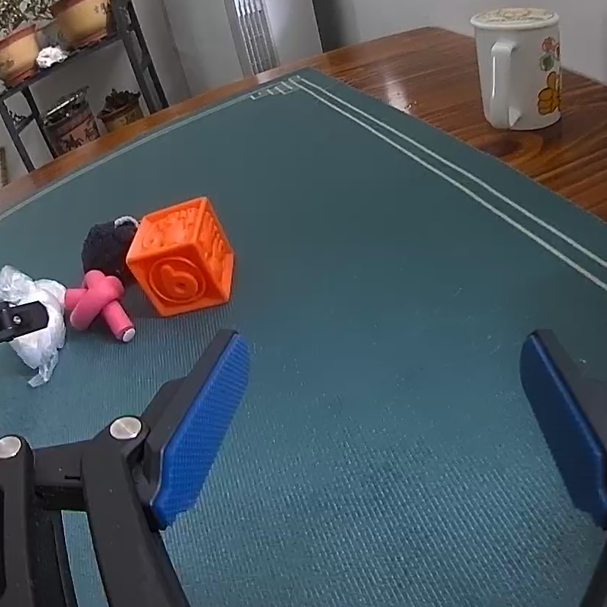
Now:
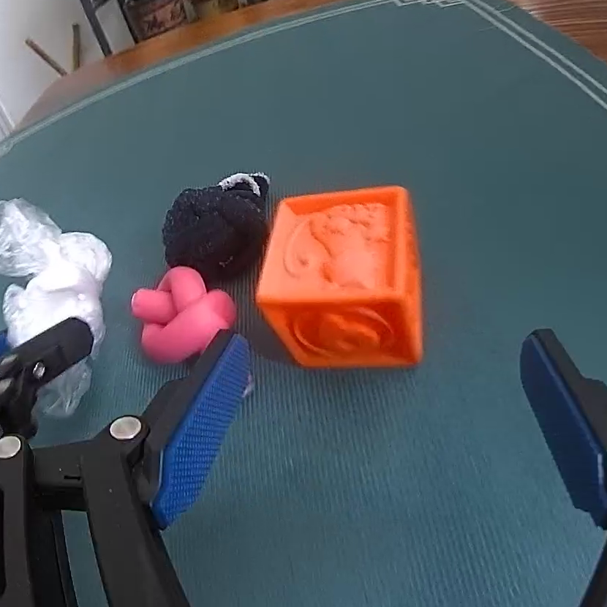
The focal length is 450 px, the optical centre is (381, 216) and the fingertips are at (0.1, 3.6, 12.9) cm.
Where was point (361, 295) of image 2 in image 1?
[174, 246]
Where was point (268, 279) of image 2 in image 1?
[132, 252]
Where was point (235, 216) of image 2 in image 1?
[123, 238]
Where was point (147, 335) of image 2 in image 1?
[73, 315]
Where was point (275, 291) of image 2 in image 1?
[134, 255]
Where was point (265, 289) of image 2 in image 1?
[130, 256]
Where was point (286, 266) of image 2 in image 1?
[143, 245]
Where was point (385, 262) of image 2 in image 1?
[190, 232]
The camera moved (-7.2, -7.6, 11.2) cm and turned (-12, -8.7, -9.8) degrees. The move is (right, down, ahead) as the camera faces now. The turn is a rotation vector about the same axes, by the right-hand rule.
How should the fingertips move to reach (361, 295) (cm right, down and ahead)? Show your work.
In image 1: (174, 246)
Lens distortion: significant, but it mostly cancels in the depth
Without the rotation = (174, 246) rotated by (12, 8.7, 9.8) degrees = (255, 124)
Shift in y = 124 − 295 = -171 px
Pixels from centre = 124 − 216 = -92 px
Depth = (focal length × move down − pixels from centre × move ahead) / shift = (450 × (-7.6) − (-92) × 11.2) / (-171) = (-3420 − (-1030.4)) / (-171) = -2389.6 / (-171) = 14.0 cm
Right of the camera = (x − centre x) × depth / focal length = (361 − 381) × 14.0 / 450 = -0.6 cm
Down from the camera = (y − centre y) × depth / focal length = (295 − 216) × 14.0 / 450 = 2.5 cm
From the fingertips = (right, down, depth) − fingertips = (-0.6, 2.5, 14.0) − (0.1, 3.6, 12.9) = (-0.7, -1.1, 1.1) cm
Between the fingers? maybe
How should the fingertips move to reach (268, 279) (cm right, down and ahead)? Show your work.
In image 1: (132, 252)
Lens distortion: significant, but it mostly cancels in the depth
Without the rotation = (132, 252) rotated by (12, 8.7, 9.8) degrees = (218, 123)
Shift in y = 123 − 279 = -156 px
Pixels from centre = 123 − 216 = -93 px
Depth = (focal length × move down − pixels from centre × move ahead) / shift = (450 × (-7.6) − (-93) × 11.2) / (-156) = (-3420 − (-1041.6)) / (-156) = -2378.4 / (-156) = 15.2 cm
Right of the camera ≈ -4.0 cm
Down from the camera ≈ 2.2 cm
From the fingertips = (right, down, depth) − fingertips = (-4.0, 2.2, 15.2) − (0.1, 3.6, 12.9) = (-4.1, -1.4, 2.3) cm
Between the fingers? no
